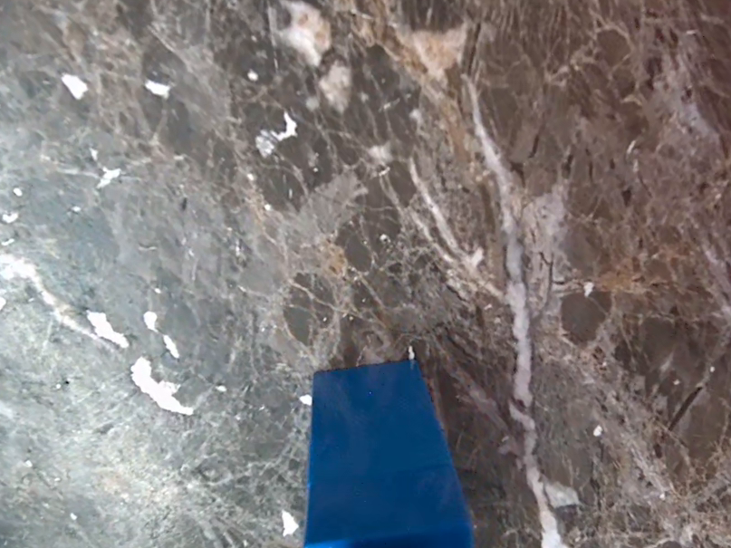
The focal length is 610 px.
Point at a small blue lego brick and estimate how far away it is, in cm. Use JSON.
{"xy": [389, 519], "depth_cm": 12.1}
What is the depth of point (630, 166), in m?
0.178
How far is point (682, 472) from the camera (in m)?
0.210
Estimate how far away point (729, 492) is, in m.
0.214
